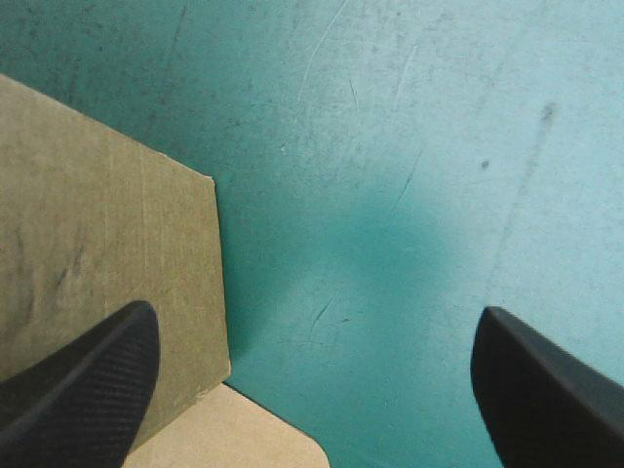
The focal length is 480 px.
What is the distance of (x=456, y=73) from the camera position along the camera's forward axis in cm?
24.0

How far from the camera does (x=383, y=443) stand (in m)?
0.256

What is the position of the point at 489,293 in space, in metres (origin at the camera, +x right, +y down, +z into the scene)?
(0.091, 0.042, 0.245)

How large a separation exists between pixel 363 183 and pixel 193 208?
0.285 ft

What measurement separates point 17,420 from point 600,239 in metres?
0.247

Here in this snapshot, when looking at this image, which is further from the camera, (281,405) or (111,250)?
(281,405)

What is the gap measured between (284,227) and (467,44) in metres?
0.130

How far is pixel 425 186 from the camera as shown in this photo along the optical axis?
0.246 metres

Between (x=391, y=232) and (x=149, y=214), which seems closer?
(x=149, y=214)

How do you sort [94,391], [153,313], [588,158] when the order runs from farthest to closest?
[588,158], [153,313], [94,391]

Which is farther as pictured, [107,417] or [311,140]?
[311,140]

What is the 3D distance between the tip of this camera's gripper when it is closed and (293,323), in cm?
14.1

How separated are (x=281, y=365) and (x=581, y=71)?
0.692 feet

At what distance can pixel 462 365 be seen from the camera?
0.249 m

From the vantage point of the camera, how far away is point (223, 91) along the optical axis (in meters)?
0.258

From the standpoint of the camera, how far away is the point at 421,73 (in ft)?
0.795

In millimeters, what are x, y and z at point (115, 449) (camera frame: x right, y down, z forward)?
(-40, 49, 100)

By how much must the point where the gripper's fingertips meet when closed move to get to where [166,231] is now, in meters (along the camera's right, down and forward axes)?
(-0.059, -0.024, 0.069)

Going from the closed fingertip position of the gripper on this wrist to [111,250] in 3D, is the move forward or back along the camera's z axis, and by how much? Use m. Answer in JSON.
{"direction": "forward", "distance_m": 0.027}

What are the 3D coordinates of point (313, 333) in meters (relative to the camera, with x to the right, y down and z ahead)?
(0.001, 0.066, 0.259)

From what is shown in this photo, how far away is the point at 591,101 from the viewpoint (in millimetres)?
232

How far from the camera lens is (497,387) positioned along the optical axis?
0.108 meters

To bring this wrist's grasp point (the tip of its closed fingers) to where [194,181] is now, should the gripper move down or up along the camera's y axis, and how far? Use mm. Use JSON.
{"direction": "up", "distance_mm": 46}

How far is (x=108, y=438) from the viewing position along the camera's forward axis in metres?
0.097

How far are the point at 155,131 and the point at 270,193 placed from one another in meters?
0.072

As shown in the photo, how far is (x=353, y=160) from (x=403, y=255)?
5.6cm

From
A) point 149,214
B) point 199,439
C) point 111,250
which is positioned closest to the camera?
point 111,250
